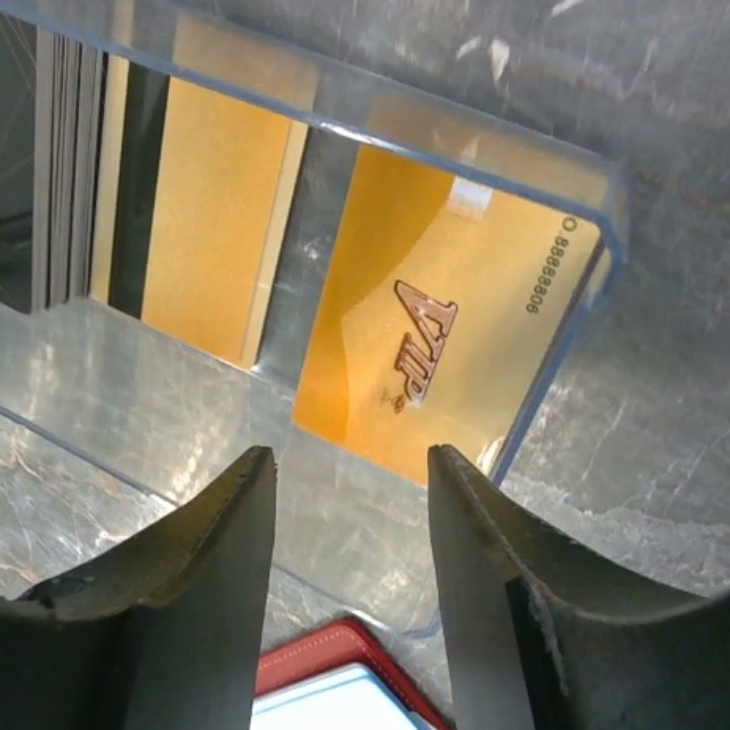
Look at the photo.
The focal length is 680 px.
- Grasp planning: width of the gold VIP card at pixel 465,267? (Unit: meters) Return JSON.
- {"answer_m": 0.055}
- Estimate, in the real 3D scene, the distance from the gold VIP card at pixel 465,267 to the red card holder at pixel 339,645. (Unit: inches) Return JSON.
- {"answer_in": 5.9}
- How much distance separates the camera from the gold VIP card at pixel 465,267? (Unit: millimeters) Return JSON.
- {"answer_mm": 153}
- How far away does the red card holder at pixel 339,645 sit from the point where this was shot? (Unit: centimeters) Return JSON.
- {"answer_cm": 24.0}
